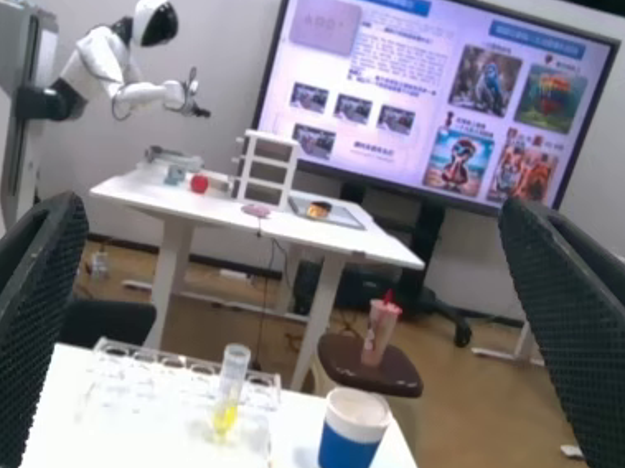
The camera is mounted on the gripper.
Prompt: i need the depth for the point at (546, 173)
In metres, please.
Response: 3.31 meters.

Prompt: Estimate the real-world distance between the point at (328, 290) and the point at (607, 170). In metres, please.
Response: 2.43 meters.

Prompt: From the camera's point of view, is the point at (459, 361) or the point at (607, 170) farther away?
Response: The point at (607, 170).

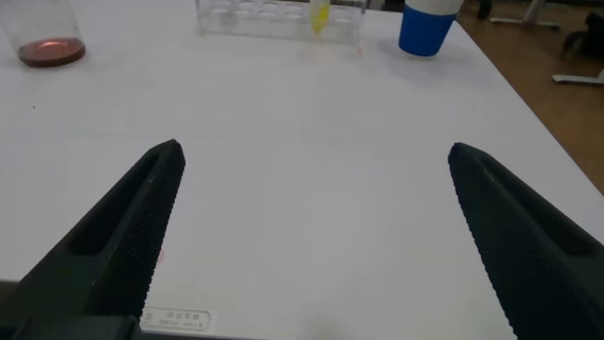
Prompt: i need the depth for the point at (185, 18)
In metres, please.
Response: 0.54 meters.

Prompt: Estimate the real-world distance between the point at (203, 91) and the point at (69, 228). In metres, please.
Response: 0.21 meters.

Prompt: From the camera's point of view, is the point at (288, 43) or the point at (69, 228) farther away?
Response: The point at (288, 43).

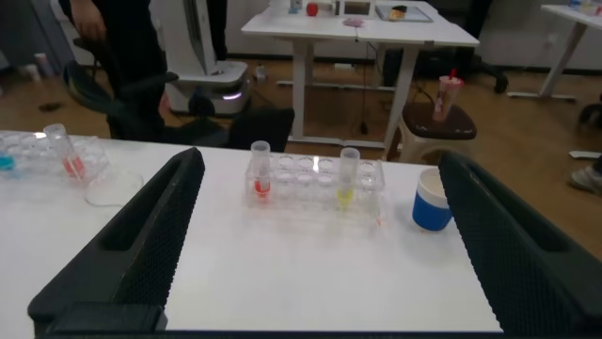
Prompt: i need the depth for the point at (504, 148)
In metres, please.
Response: 2.01 meters.

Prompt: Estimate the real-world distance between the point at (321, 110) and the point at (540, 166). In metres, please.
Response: 1.49 meters.

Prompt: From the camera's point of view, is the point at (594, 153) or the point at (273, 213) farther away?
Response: The point at (594, 153).

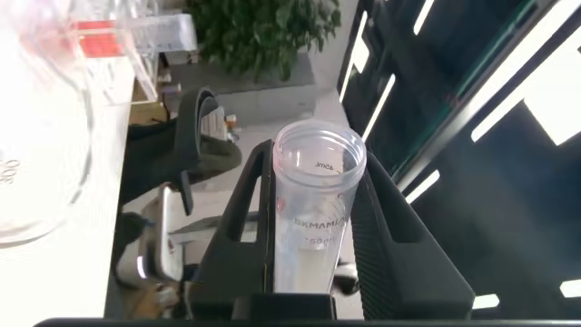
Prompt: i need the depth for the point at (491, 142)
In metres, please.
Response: 3.21 meters.

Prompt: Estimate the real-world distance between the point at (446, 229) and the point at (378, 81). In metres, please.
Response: 2.34 meters.

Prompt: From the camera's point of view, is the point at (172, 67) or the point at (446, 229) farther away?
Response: The point at (446, 229).

